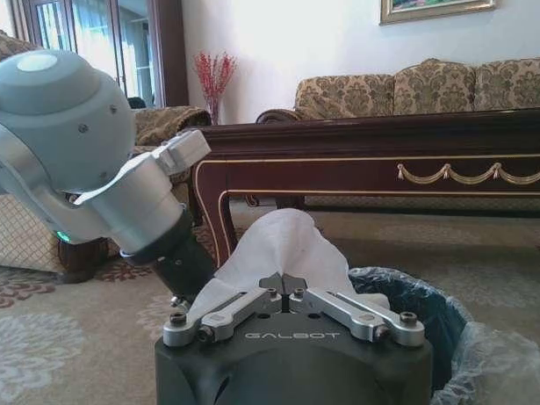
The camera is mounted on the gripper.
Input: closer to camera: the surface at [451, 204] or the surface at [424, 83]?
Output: The surface at [451, 204].
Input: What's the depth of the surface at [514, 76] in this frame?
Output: ~2.27 m.
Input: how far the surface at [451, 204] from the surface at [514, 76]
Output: ~1.07 m.
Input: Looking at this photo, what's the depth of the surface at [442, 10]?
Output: ~2.59 m.
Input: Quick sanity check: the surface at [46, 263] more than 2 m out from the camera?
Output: No.
